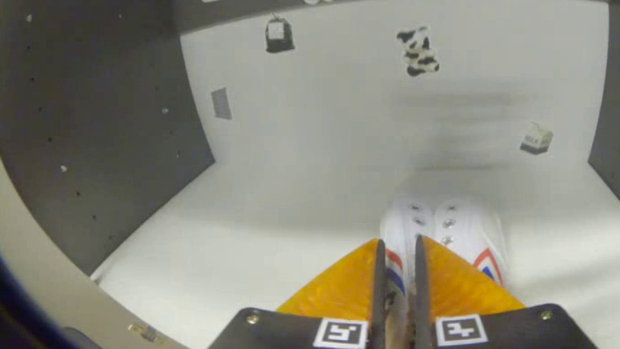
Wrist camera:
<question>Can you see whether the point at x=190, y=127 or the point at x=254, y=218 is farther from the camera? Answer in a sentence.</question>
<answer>I'd go with the point at x=190, y=127.</answer>
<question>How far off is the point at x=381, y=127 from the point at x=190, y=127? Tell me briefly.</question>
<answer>Around 9.8 inches, point to point.</answer>
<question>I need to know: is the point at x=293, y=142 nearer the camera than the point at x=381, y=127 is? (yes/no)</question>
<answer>no</answer>
